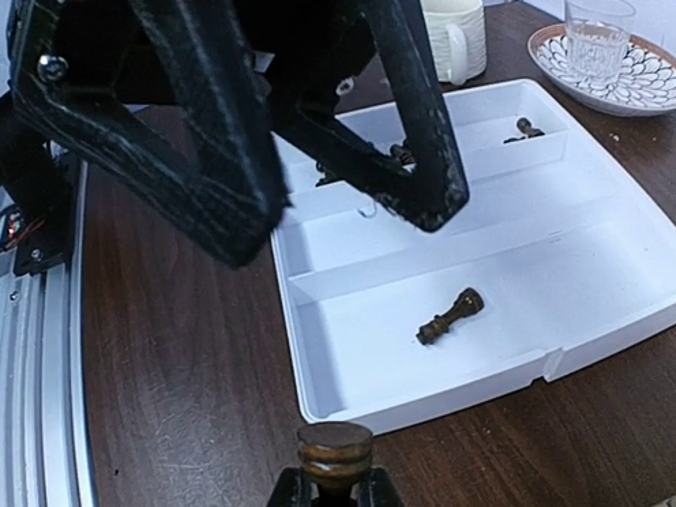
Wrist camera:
Pick the nearer of the spot at pixel (172, 113) and the white tray located at (537, 233).
[1] the spot at pixel (172, 113)
[2] the white tray located at (537, 233)
2
What's the distance to the spot at pixel (333, 304) from the camera position?
[1] 15.6 centimeters
[2] 31.8 centimeters
2
the spot at pixel (218, 299) further from lens than the spot at pixel (431, 398)
[1] Yes
[2] No
1
How far back from the lens is the spot at pixel (82, 310)?
[1] 17.2 centimeters
[2] 143.1 centimeters
[3] 34.9 centimeters
[4] 70.6 centimeters
3
